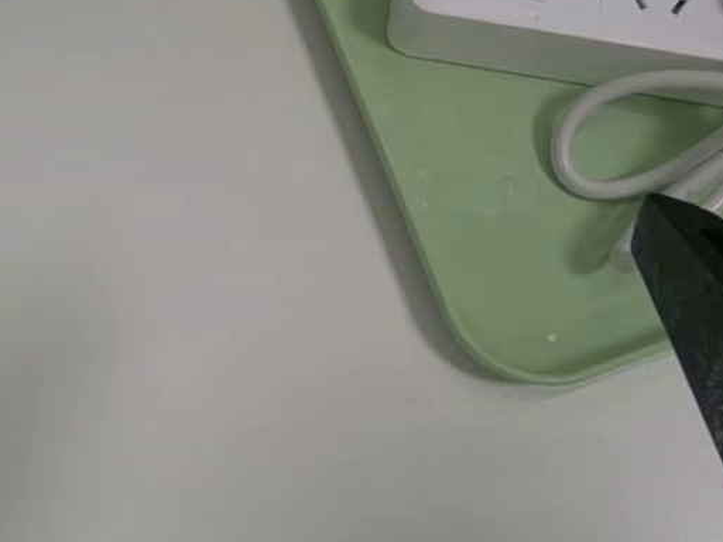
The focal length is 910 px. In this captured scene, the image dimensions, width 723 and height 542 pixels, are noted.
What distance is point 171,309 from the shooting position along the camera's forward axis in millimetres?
292

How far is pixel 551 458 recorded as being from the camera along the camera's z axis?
0.996 ft

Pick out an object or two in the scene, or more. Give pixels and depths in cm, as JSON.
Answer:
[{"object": "bench", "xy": [168, 522], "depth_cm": 27.6}]

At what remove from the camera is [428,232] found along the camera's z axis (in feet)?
1.021

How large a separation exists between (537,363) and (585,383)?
1.8 centimetres

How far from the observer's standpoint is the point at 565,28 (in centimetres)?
30.4

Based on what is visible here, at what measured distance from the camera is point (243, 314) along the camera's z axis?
0.971 ft

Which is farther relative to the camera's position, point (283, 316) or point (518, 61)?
point (518, 61)

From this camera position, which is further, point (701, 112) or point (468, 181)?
point (701, 112)

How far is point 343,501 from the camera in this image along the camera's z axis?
28.8 cm

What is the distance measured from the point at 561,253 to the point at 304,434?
0.106m

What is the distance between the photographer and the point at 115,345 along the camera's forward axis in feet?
0.937

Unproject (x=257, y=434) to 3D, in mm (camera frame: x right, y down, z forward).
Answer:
(-34, 51, 288)

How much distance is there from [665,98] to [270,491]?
0.640 feet

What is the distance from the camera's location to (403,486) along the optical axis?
0.293 meters

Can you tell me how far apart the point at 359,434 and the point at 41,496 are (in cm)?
10.1

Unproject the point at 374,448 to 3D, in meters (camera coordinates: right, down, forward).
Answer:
(0.003, 0.056, 0.294)

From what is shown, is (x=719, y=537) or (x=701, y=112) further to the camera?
(x=701, y=112)
